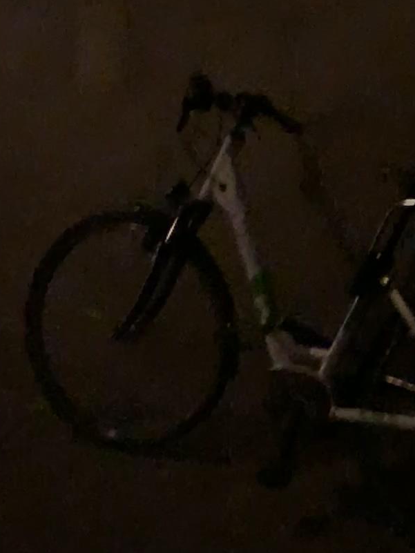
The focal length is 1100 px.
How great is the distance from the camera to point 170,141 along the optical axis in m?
3.63

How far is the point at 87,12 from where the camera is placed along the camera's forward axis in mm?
3815

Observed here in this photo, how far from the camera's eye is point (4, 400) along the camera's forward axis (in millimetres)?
3613

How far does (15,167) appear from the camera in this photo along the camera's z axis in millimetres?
4189

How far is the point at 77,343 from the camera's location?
13.1 ft

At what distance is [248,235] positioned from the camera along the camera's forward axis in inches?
134

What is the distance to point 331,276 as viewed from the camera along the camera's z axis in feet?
10.9

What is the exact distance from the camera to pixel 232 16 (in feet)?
11.2

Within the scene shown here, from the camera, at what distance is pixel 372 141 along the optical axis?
10.2 ft
